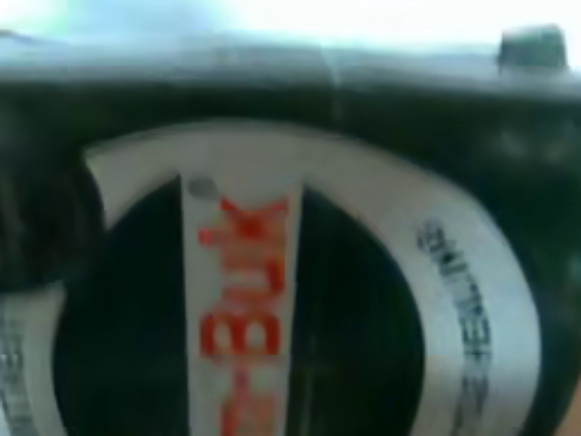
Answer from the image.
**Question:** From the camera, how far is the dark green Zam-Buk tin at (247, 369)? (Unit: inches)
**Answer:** about 2.6 in

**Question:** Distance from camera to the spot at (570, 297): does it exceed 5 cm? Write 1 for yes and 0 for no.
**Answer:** 1

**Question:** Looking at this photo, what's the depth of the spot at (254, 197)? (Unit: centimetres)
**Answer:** about 6.1 cm

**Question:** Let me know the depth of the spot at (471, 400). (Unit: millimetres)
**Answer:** about 69 mm

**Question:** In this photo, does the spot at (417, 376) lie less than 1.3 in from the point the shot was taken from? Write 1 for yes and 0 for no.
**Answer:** 0

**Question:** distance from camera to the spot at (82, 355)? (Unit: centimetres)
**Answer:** about 6.4 cm

